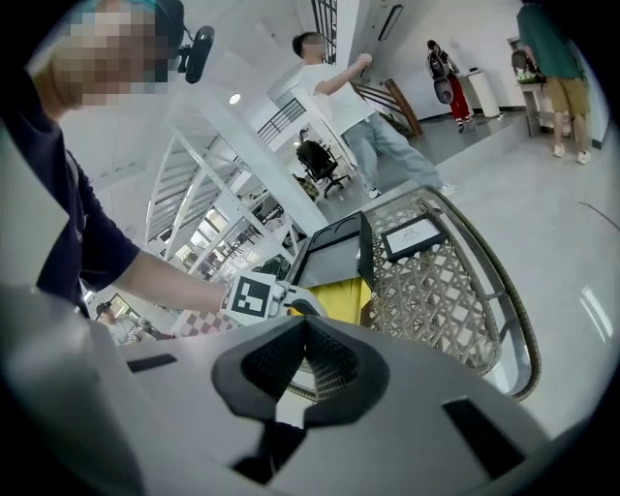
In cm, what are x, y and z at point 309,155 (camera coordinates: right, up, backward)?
(0.2, 179.7, -265.0)

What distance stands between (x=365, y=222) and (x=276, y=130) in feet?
22.006

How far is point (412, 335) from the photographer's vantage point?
0.651 ft

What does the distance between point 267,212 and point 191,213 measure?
1599 mm

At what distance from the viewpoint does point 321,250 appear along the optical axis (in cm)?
47.0

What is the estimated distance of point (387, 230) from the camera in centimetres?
44.4

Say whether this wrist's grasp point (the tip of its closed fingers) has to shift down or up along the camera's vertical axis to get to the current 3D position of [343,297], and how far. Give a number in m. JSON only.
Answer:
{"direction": "down", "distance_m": 0.076}

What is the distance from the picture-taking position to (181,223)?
1.212 meters

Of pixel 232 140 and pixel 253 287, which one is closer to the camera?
pixel 253 287

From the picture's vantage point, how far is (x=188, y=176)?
1384 mm

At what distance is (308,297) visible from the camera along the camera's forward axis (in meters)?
0.274

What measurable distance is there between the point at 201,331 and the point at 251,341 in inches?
53.85

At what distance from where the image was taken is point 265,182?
1.349 m

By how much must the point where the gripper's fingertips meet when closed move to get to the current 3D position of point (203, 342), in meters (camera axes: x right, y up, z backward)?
(-0.046, 0.005, 0.051)

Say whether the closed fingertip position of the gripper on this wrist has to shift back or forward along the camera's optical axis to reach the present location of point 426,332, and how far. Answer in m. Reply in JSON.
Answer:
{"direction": "forward", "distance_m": 0.078}

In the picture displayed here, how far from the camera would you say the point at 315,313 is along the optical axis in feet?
0.871

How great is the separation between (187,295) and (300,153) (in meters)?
3.204

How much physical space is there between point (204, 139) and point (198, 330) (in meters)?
1.747

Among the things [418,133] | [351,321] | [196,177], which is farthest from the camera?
[418,133]

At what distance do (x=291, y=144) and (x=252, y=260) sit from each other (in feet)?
17.776

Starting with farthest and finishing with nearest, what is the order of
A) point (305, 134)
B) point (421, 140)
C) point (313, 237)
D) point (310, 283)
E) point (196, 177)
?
point (305, 134) → point (421, 140) → point (196, 177) → point (313, 237) → point (310, 283)

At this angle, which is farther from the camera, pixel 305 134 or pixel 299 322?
pixel 305 134

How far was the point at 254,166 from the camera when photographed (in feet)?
4.158

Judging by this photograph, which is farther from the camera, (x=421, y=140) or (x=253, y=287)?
(x=421, y=140)

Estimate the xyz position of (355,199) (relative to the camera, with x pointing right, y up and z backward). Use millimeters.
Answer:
(604, 618, -1845)

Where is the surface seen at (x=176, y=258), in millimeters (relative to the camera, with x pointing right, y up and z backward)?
(-4652, -439, -4103)

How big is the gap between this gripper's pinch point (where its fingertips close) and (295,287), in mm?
170
